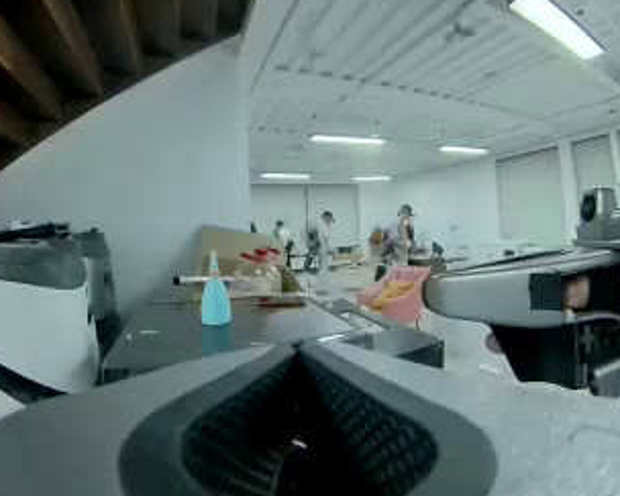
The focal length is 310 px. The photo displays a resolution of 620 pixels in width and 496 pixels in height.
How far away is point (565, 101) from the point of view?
320.6cm

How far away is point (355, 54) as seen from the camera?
2468 millimetres

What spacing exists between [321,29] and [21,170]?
96.28 inches

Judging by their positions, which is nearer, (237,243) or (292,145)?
(237,243)

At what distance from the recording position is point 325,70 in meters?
2.779

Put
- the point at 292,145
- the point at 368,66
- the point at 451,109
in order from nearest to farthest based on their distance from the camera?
the point at 368,66
the point at 451,109
the point at 292,145

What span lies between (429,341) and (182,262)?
1.547 m

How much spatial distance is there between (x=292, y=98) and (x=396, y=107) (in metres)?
1.385

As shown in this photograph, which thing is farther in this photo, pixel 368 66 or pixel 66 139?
pixel 368 66

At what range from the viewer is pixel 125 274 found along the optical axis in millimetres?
1817

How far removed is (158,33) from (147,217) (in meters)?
1.178

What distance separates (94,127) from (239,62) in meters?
1.171

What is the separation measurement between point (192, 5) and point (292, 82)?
164.7cm

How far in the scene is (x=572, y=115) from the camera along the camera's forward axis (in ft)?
11.949

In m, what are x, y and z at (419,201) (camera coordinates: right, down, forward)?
(2.045, -0.830, 5.525)

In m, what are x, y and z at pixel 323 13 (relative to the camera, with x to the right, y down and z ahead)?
(0.116, -1.730, 1.852)

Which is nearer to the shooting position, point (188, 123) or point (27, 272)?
point (27, 272)

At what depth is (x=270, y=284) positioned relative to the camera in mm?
1501

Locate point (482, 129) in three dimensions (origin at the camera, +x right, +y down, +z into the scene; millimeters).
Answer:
(2865, -1832, 4406)

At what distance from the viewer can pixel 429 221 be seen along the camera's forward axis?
5.491 m

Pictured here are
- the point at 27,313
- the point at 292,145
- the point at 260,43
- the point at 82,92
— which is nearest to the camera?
the point at 27,313

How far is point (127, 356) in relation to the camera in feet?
1.993

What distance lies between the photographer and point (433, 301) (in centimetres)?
16.6
